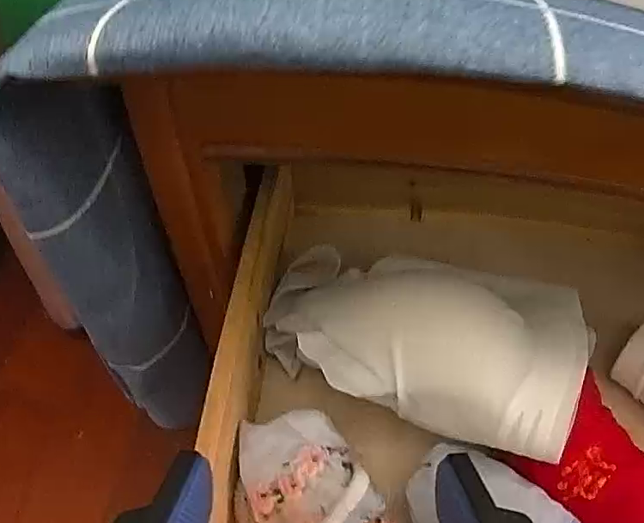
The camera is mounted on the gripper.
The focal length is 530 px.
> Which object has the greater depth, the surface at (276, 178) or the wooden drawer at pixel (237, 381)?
the surface at (276, 178)
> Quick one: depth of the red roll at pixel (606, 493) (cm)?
21.5 centimetres
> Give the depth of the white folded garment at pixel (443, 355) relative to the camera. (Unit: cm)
23.4 centimetres
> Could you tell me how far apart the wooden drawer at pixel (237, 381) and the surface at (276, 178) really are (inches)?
5.2 inches
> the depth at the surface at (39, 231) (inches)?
7.8 inches
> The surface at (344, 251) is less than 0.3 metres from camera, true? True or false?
false
